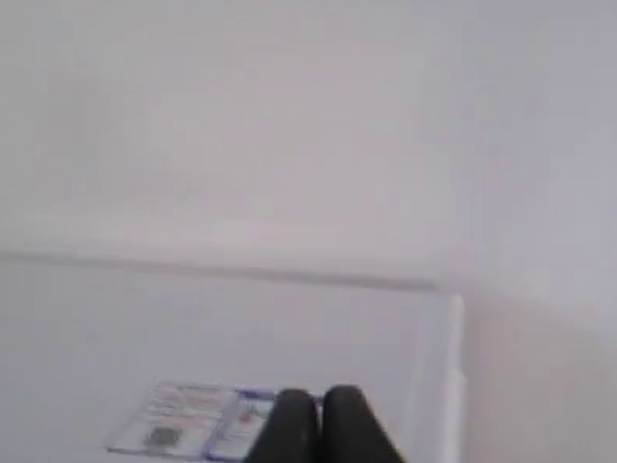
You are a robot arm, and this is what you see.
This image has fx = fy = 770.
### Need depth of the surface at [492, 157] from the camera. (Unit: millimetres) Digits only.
533

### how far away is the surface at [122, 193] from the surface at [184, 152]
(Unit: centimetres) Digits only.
6.3

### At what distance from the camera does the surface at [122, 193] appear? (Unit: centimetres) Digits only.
60.5

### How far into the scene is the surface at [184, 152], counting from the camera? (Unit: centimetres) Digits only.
58.3

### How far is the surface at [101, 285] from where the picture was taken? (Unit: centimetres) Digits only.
56.9

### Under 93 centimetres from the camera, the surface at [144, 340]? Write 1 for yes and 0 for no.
1

